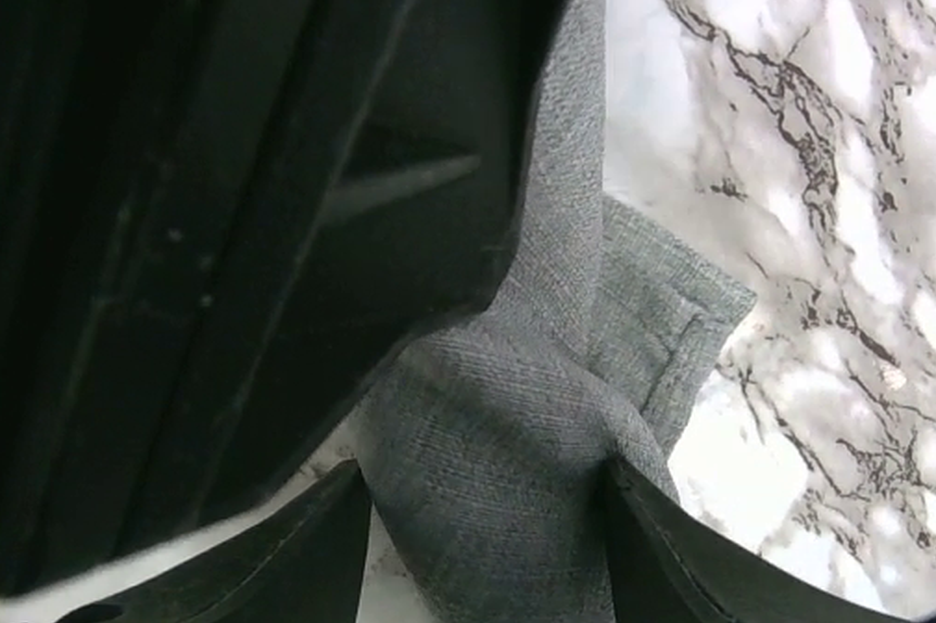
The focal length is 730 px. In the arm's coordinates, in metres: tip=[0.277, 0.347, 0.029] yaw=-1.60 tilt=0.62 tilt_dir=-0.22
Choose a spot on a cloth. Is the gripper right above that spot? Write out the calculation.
Cloth: at (492, 425)
Where the gripper would land: (485, 478)
Error right in the image ~ 0.001 m
Error up in the image ~ 0.015 m
Image right, in the arm's axes = (cos(yaw), sin(yaw)) = (cos(-1.60), sin(-1.60)) = (-0.029, -1.000)
Image up, in the arm's axes = (-sin(yaw), cos(yaw)) = (1.000, -0.029)
Move = error right * image right + error up * image up = 0.001 * (-0.029, -1.000) + 0.015 * (1.000, -0.029) = (0.015, -0.001) m
Target = tip + move = (0.277, 0.347) + (0.015, -0.001) = (0.292, 0.346) m
Distance to move = sqrt(0.015**2 + (-0.001)**2) = 0.015 m
Lined up (within 0.02 m)? 0.015 < 0.02, so yes
